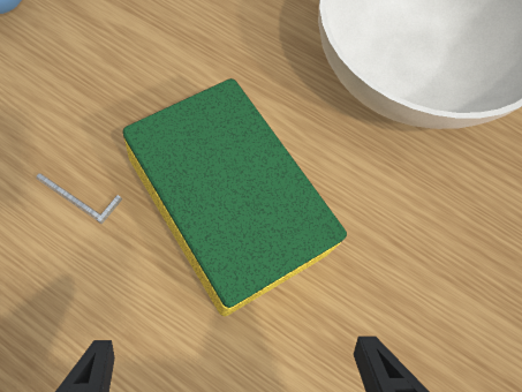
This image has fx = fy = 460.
Q: Side of the hex key with respect to the end effector: left or right? Answer in a sentence.
A: The side of the gripper that the hex key is on is the left.
Q: Does the TCP fall short of the hex key after 200 millimetres along its heading?
A: No.
Q: Looking at the image, is the bowl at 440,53 situated on the gripper's left or right? Answer in a sentence.
A: The side of the gripper that the bowl is on is the right.
Q: If the end effector travels 50 millimetres straight along where it's pointed, does it stop short of the surface at 463,308?
A: Yes.
Q: is the gripper right of the surface at 463,308
A: No.
Q: Does the end effector have to travel left to line up with the surface at 25,273?
A: Yes.
